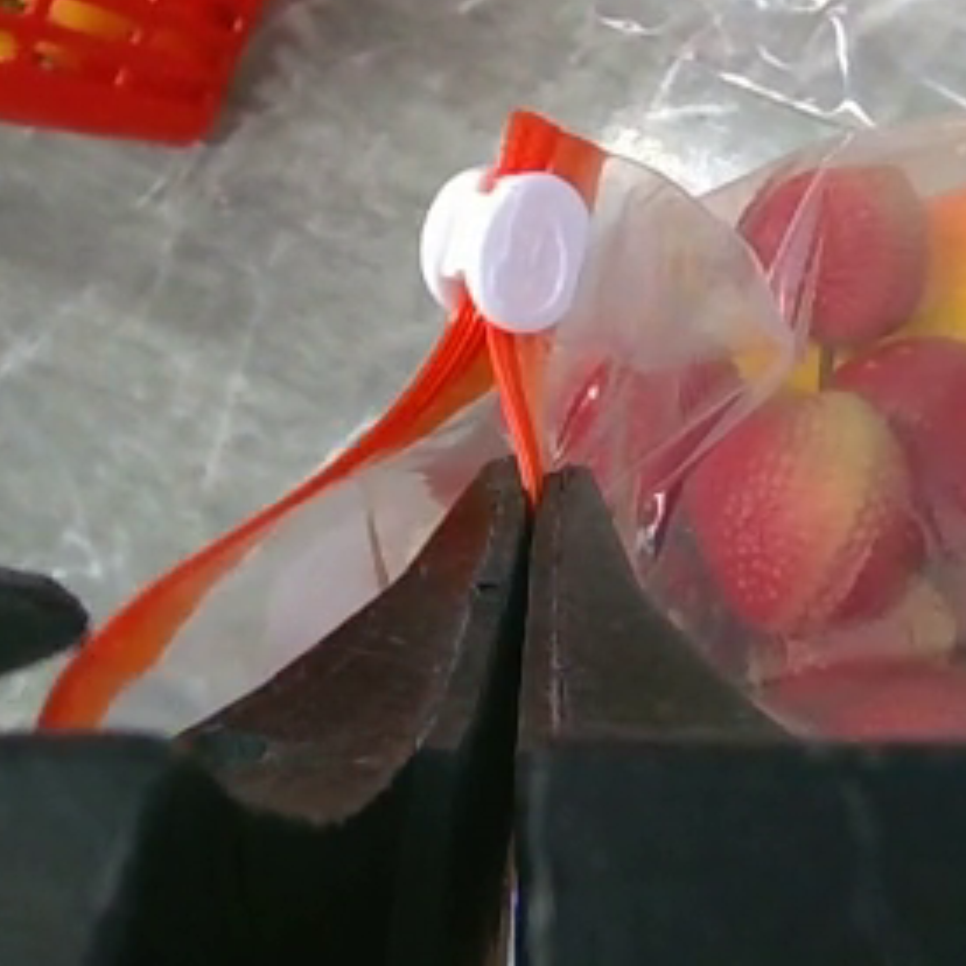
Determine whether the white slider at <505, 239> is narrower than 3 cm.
yes

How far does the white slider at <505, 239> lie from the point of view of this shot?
13.5 cm

